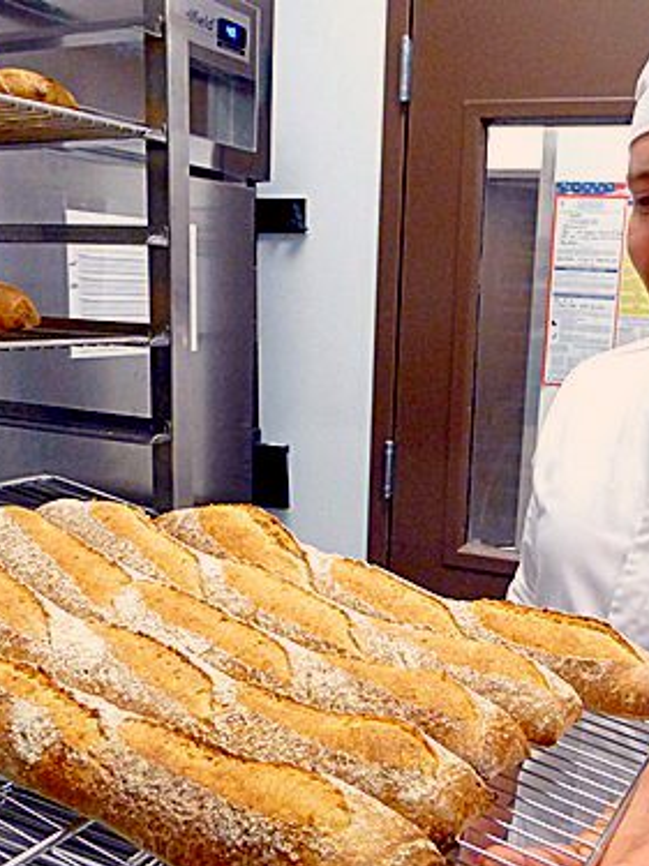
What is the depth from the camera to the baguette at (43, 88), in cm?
109.2
